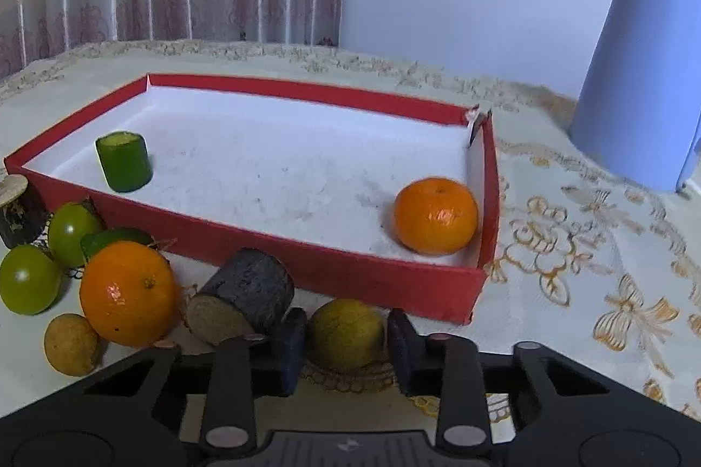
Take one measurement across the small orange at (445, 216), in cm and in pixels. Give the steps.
Physical span: about 4.6 cm
Edges: (391, 216), (478, 216)
Apparent span = 478 - 391 = 87 px
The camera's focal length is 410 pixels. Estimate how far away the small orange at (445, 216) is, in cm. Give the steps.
Distance = focal length * physical span / apparent span = 410 * 4.6 / 87 = 21.7 cm
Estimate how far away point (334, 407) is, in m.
0.145
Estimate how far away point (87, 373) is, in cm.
13.5
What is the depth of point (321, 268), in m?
0.172
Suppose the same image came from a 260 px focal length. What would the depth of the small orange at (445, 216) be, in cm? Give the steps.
Distance = focal length * physical span / apparent span = 260 * 4.6 / 87 = 13.7 cm
